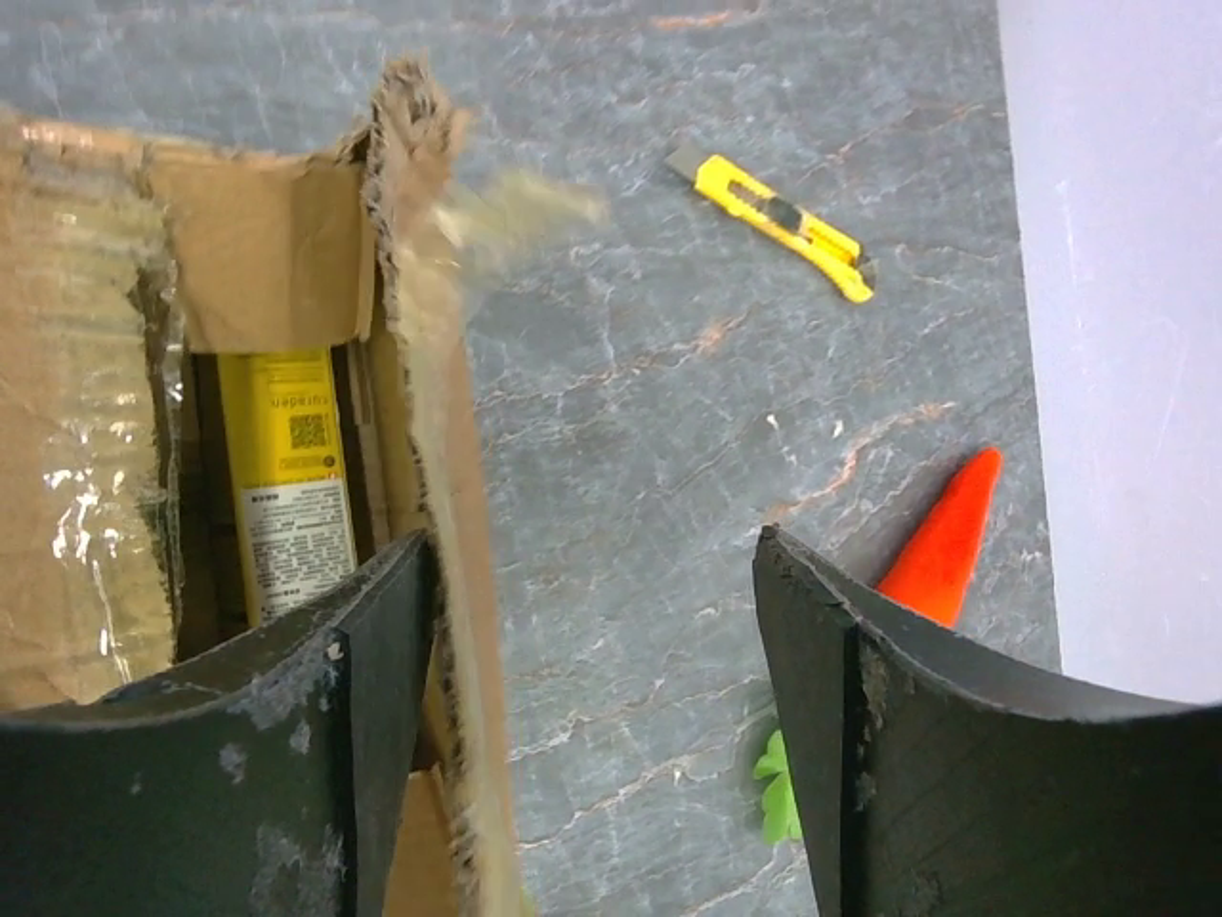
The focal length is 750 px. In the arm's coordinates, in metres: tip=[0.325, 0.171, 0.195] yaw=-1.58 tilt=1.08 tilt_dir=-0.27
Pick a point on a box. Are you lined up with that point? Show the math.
Box: pixel (319, 249)
Where the gripper would land if lowered straight down: (415, 558)
Offset right in the picture ~ -0.051 m
Offset up in the picture ~ 0.074 m
Picture right, in the arm's axes = (cos(yaw), sin(yaw)) = (cos(-1.58), sin(-1.58)) = (-0.009, -1.000)
Picture up, in the arm's axes = (-sin(yaw), cos(yaw)) = (1.000, -0.009)
Move = offset right * picture right + offset up * picture up = -0.051 * (-0.009, -1.000) + 0.074 * (1.000, -0.009) = (0.074, 0.050) m
Goal = tip + move = (0.325, 0.171) + (0.074, 0.050) = (0.399, 0.221) m
Length of the move = sqrt(0.074**2 + 0.050**2) = 0.089 m
Lined up (within 0.02 m)? 0.089 >= 0.02, so no
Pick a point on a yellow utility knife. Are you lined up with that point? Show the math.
Yellow utility knife: pixel (718, 180)
Where the gripper would land if lowered straight down: (415, 558)
Offset right in the picture ~ 0.149 m
Offset up in the picture ~ 0.194 m
Picture right, in the arm's axes = (cos(yaw), sin(yaw)) = (cos(-1.58), sin(-1.58)) = (-0.009, -1.000)
Picture up, in the arm's axes = (-sin(yaw), cos(yaw)) = (1.000, -0.009)
Move = offset right * picture right + offset up * picture up = 0.149 * (-0.009, -1.000) + 0.194 * (1.000, -0.009) = (0.193, -0.151) m
Goal = tip + move = (0.325, 0.171) + (0.193, -0.151) = (0.518, 0.020) m
Length of the move = sqrt(0.193**2 + (-0.151)**2) = 0.245 m
Lined up (within 0.02 m)? 0.245 >= 0.02, so no
